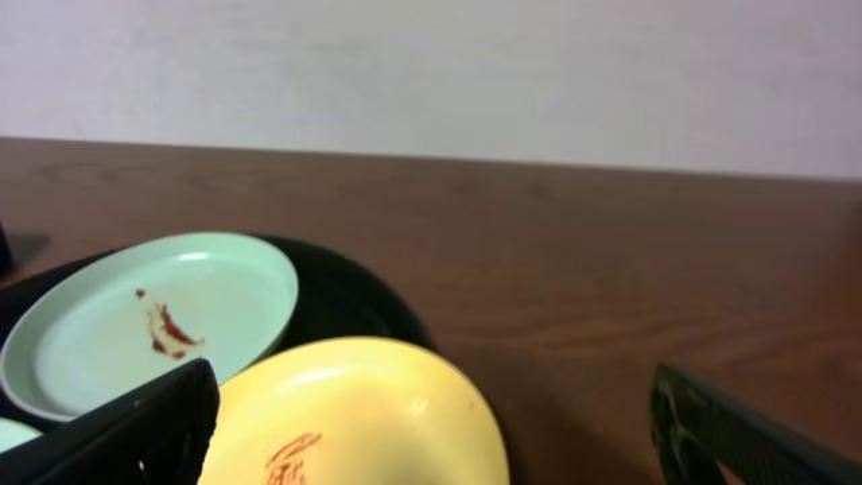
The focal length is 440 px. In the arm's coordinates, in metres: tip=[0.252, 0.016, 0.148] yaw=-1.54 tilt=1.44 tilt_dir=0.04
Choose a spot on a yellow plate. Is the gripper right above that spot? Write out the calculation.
Yellow plate: pixel (354, 411)
Where the gripper would land: below the image
Error right in the image: about -0.044 m
Error up in the image: about 0.097 m
Image right, in the arm's axes = (cos(yaw), sin(yaw)) = (cos(-1.54), sin(-1.54)) = (0.031, -1.000)
Image up, in the arm's axes = (-sin(yaw), cos(yaw)) = (1.000, 0.031)
Move = error right * image right + error up * image up = -0.044 * (0.031, -1.000) + 0.097 * (1.000, 0.031) = (0.096, 0.047) m
Goal = tip + move = (0.252, 0.016) + (0.096, 0.047) = (0.348, 0.063) m
Distance to move = sqrt(0.096^2 + 0.047^2) = 0.107 m
Lined up (within 0.02 m)? 0.107 >= 0.02, so no
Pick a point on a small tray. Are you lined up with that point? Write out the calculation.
Small tray: pixel (348, 305)
Where the gripper would land: below the image
Error right in the image: about -0.067 m
Error up in the image: about 0.203 m
Image right, in the arm's axes = (cos(yaw), sin(yaw)) = (cos(-1.54), sin(-1.54)) = (0.031, -1.000)
Image up, in the arm's axes = (-sin(yaw), cos(yaw)) = (1.000, 0.031)
Move = error right * image right + error up * image up = -0.067 * (0.031, -1.000) + 0.203 * (1.000, 0.031) = (0.201, 0.073) m
Goal = tip + move = (0.252, 0.016) + (0.201, 0.073) = (0.453, 0.089) m
Distance to move = sqrt(0.201^2 + 0.073^2) = 0.214 m
Lined up (within 0.02 m)? 0.214 >= 0.02, so no
